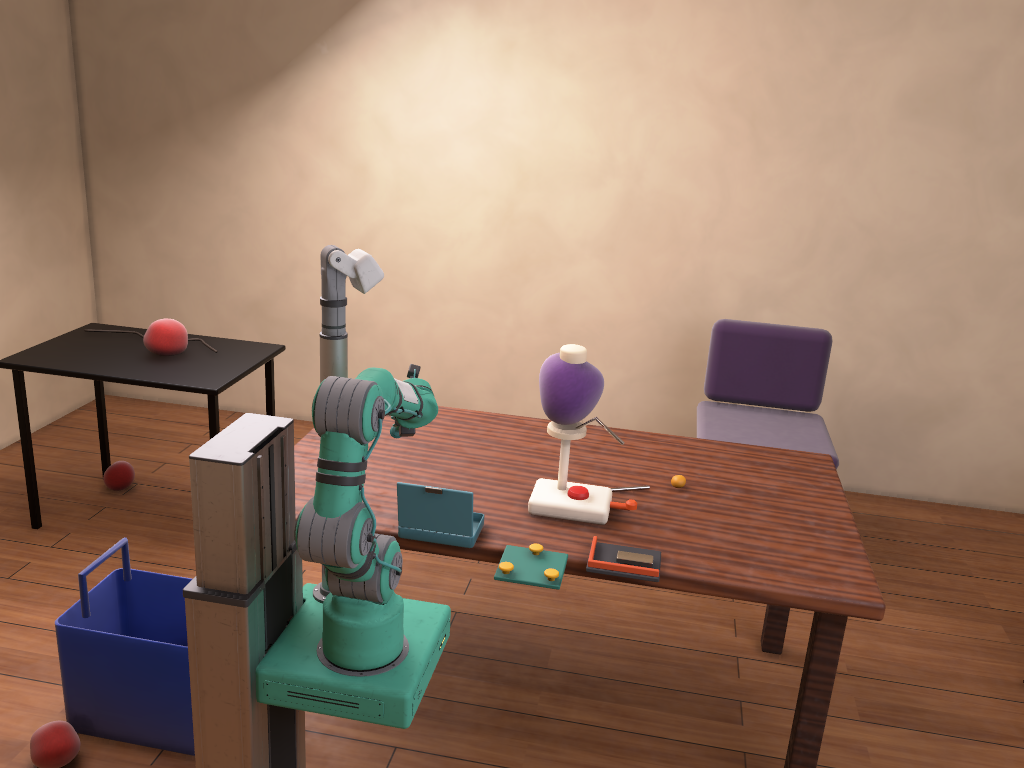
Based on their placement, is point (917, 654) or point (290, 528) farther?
point (917, 654)

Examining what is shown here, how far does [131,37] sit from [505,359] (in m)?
2.42

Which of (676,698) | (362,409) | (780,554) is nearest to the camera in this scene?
(362,409)

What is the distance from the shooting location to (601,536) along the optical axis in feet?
7.96

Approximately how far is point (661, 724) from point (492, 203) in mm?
2553

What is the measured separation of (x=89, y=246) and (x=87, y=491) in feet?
4.97

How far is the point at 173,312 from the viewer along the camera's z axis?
4915 millimetres

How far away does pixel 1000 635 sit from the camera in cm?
339.5

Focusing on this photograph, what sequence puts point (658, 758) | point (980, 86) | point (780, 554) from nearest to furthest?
point (780, 554) < point (658, 758) < point (980, 86)

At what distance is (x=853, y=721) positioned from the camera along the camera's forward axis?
2.88 meters

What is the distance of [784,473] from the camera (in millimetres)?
2892

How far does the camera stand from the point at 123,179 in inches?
186.15

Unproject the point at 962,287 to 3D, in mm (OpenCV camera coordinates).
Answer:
(2032, -435, 4133)

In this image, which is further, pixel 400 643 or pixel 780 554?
pixel 780 554

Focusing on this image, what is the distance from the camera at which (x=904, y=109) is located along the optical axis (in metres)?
3.95

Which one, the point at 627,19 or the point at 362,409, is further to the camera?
the point at 627,19

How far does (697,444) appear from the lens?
121.14 inches

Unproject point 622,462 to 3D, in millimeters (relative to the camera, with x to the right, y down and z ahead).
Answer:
(349, 248, 2897)

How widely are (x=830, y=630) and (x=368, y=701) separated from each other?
1.25 meters

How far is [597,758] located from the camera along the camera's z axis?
2.66 m

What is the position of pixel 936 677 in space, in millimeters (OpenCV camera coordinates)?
(1449, 1002, 3128)

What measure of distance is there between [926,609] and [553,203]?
2372 mm

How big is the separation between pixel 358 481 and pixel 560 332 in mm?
3131
